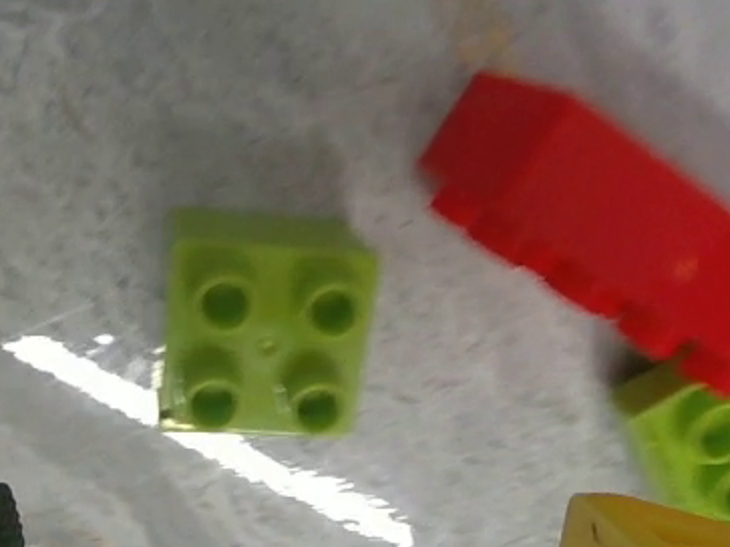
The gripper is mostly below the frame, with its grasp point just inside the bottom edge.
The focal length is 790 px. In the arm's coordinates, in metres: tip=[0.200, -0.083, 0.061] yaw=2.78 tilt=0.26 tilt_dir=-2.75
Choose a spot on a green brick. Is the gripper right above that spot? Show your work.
Green brick: at (270, 294)
Going straight down, the gripper lands at: (246, 414)
Gap right in the image ≈ 0.005 m
Gap up in the image ≈ 0.019 m
Image right, in the arm's axes = (cos(yaw), sin(yaw)) = (cos(2.78), sin(2.78)) = (-0.935, 0.354)
Image up, in the arm's axes = (-sin(yaw), cos(yaw)) = (-0.354, -0.935)
Move = gap right × image right + gap up × image up = 0.005 × (-0.935, 0.354) + 0.019 × (-0.354, -0.935) = (-0.011, -0.016) m
New position = tip + move = (0.200, -0.083) + (-0.011, -0.016) = (0.189, -0.099) m
Length of the move = √((-0.011)² + (-0.016)²) = 0.019 m
Lined up (within 0.02 m)? 0.019 < 0.02, so yes
